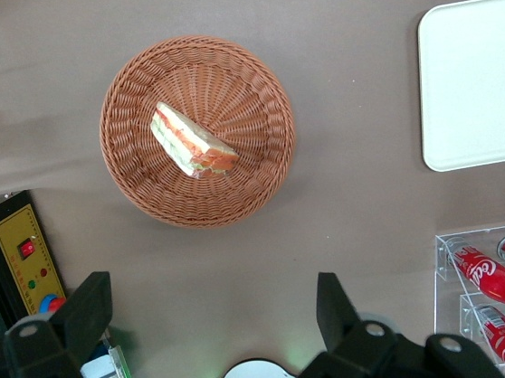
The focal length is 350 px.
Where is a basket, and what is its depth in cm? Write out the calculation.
Pixel: (207, 77)
Edges: (100, 132), (294, 132)
Span in pixels = 294 − 100 = 194 px
Physical span ≈ 29.1 cm
Depth = focal length × physical span / span in pixels = 350 × 29.1 / 194 = 52.5 cm
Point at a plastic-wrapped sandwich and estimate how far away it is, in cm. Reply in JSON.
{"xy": [199, 154], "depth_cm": 46.7}
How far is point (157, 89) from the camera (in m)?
0.555
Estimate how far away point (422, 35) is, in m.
0.544
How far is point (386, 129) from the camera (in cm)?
58.6
